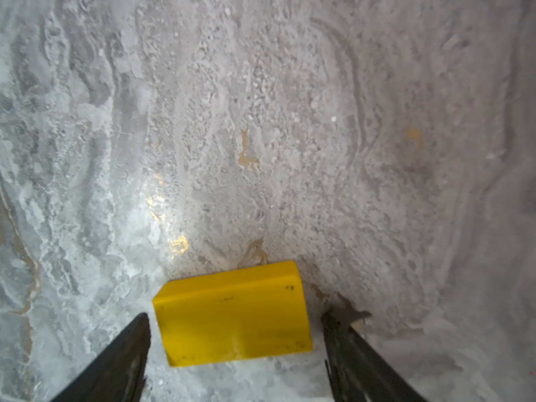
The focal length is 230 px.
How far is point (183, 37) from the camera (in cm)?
8.7
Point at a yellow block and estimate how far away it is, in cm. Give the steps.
Pixel: (228, 316)
Edges: (160, 329), (305, 305)
Size in the image = sqrt((305 - 160)^2 + (329 - 305)^2) = 147 px
Real size ≈ 5.7 cm
Distance = focal length * real size / size in the image = 230 * 5.7 / 147 = 8.9 cm
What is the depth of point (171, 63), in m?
0.088
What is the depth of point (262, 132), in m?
0.088
